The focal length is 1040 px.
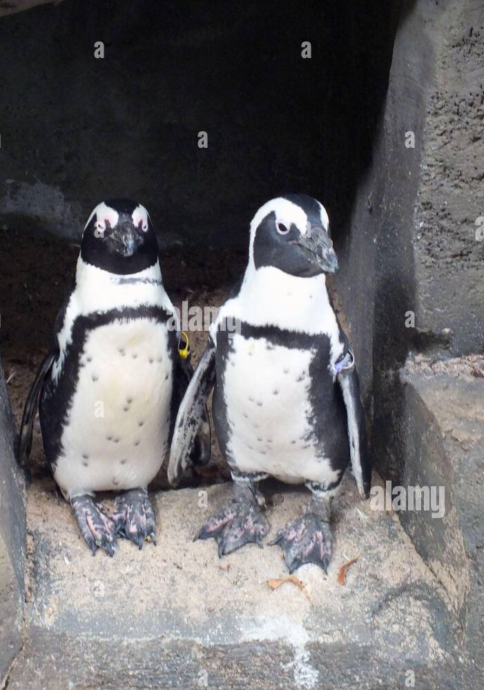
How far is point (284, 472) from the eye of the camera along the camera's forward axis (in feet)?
11.1

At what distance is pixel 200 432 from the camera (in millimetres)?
3638

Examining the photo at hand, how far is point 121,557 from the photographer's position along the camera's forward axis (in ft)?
10.6

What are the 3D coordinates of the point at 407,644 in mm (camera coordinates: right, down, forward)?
(469, 849, 2968)

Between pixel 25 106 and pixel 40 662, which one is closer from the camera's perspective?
pixel 40 662

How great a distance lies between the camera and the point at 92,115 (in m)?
4.54

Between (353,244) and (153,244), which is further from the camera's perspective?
(353,244)

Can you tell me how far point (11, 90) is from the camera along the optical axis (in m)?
4.46

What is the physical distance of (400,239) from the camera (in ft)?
10.7

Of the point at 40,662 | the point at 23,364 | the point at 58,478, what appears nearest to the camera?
the point at 40,662

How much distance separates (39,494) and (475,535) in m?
1.45

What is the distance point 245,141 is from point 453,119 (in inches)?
68.6

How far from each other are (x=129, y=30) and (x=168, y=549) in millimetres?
2307

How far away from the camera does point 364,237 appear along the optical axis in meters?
3.69

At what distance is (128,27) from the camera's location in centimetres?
444

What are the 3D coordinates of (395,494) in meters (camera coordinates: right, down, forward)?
(0.49, 0.48, 3.37)

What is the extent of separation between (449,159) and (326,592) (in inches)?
52.1

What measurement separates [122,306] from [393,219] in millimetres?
893

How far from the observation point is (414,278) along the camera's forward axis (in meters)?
3.17

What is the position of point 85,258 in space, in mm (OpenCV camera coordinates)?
(-493, -273, 3281)

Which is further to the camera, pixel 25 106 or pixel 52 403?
pixel 25 106

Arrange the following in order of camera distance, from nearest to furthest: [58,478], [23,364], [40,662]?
[40,662], [58,478], [23,364]

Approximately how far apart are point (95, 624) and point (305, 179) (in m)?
2.34
